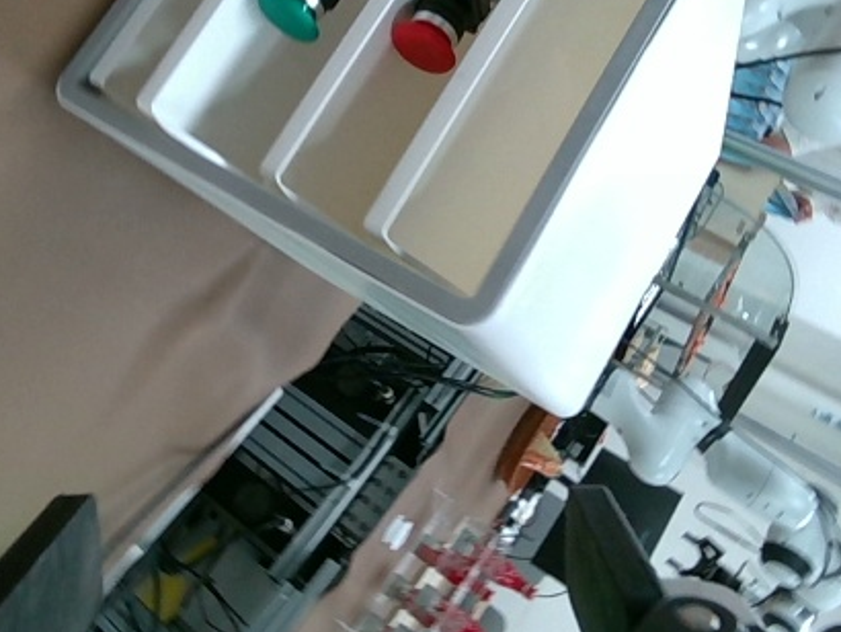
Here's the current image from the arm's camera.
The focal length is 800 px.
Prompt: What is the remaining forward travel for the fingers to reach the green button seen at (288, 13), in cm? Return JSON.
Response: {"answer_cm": 27.3}

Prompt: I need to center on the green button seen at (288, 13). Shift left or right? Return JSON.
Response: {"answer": "left"}

